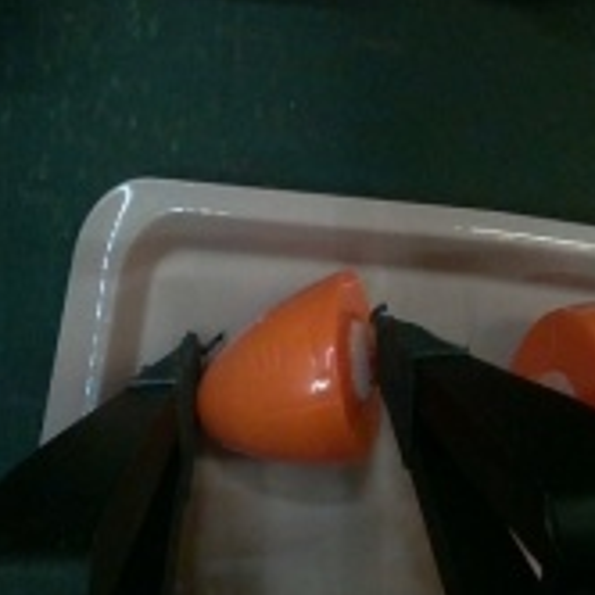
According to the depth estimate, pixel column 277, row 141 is fifteen centimetres from the camera.
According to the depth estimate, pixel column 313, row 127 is sixteen centimetres from the camera.
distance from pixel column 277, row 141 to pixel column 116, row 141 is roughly four centimetres
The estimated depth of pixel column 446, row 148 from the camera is sixteen centimetres.
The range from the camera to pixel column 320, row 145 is sixteen centimetres.
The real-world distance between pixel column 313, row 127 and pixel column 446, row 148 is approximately four centimetres.
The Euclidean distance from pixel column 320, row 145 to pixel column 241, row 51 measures three centimetres.
